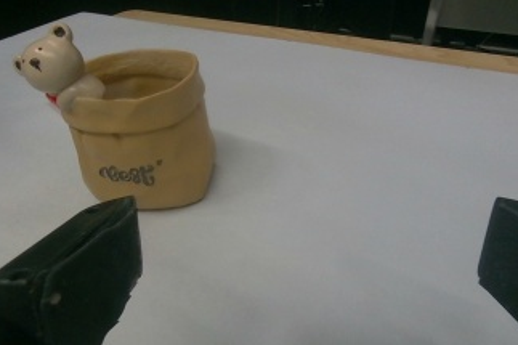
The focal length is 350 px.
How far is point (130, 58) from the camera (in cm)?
21.5
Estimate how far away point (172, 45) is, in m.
0.439
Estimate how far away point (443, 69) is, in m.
0.341
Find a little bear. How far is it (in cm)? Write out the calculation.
Location: (47, 64)
Edge pixels: (34, 87), (82, 58)
Apparent size = √((82 - 34)² + (87 - 58)²) = 56 px
Real size ≈ 2.6 cm
Distance from the camera = focal length × real size / apparent size = 350 × 2.6 / 56 = 16.2 cm
